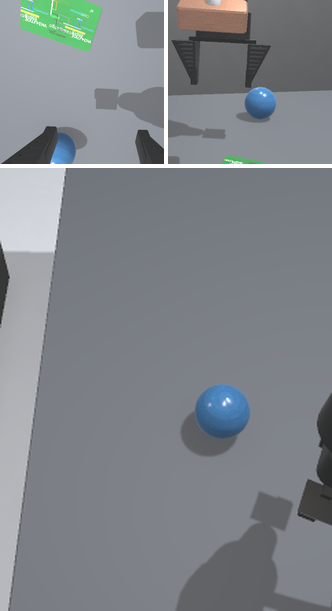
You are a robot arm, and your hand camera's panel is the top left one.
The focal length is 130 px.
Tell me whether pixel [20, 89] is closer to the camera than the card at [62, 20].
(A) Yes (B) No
B
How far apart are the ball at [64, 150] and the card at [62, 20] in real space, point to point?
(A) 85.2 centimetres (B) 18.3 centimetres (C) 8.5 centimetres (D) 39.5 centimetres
B
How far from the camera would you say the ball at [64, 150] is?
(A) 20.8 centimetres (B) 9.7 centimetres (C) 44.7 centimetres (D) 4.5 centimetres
A
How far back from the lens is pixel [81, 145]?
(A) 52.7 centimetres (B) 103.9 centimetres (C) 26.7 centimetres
C
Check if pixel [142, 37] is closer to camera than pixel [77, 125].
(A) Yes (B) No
A
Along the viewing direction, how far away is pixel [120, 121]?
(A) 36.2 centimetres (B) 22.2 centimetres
B
